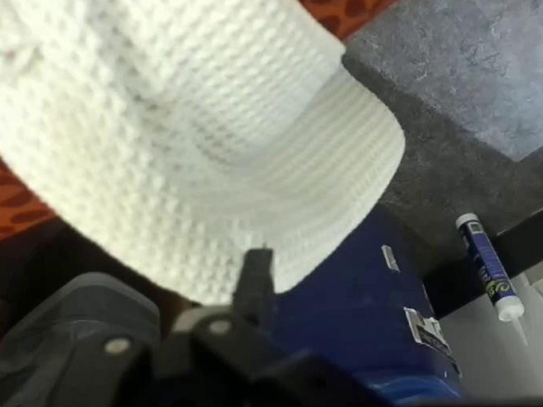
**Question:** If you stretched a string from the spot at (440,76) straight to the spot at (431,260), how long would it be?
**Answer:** 64 centimeters

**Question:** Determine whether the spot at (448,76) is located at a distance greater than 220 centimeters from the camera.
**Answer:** no

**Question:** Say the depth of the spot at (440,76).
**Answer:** 131 centimeters

